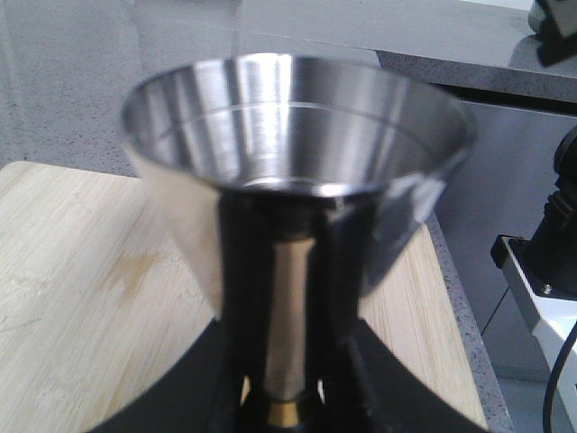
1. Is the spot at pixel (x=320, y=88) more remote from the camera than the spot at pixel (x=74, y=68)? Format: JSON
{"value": false}
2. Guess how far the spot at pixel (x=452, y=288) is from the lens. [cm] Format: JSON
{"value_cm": 27}
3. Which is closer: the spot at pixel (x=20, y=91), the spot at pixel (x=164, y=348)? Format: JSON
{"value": "spot at pixel (x=164, y=348)"}
